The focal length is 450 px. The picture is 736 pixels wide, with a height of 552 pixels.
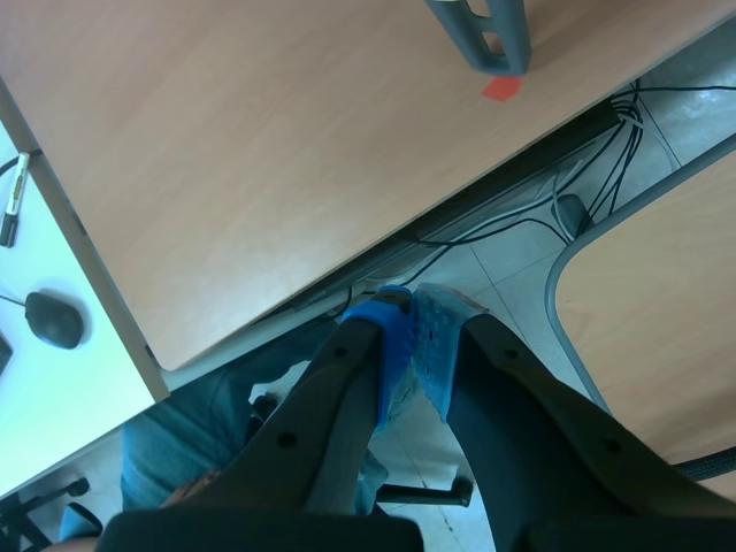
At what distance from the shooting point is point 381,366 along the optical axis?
10.7 cm

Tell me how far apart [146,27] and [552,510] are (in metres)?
0.56

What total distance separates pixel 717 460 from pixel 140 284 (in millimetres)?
576

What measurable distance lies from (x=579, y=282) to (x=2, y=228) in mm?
688

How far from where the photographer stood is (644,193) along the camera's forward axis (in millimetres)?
322

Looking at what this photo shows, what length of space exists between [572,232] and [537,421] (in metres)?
0.95

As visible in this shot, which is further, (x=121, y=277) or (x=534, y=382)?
(x=121, y=277)

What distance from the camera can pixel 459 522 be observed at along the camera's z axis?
47.81 inches

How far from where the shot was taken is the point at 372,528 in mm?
46

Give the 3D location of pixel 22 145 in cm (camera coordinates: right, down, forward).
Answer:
(-43.7, -17.6, 55.9)

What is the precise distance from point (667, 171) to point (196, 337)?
907 millimetres

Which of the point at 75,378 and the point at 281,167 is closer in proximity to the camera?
the point at 281,167

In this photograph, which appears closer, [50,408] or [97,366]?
[97,366]

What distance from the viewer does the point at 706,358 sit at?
1.062 ft

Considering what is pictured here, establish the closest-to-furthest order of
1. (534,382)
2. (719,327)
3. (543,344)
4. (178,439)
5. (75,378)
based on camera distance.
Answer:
(534,382), (719,327), (75,378), (178,439), (543,344)

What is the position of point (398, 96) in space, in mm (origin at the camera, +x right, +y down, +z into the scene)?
(22, -159, 378)

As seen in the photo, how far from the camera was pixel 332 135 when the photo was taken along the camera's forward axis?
40.6 cm

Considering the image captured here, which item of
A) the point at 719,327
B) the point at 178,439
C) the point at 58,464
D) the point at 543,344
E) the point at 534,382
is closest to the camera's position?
the point at 534,382

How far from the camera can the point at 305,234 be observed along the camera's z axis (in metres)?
0.43

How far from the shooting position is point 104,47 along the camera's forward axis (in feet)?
1.59

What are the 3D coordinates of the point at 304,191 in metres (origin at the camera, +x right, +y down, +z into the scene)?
(-0.064, -0.089, 0.428)

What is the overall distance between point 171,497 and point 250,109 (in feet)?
2.33

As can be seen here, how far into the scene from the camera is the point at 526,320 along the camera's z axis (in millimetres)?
1054
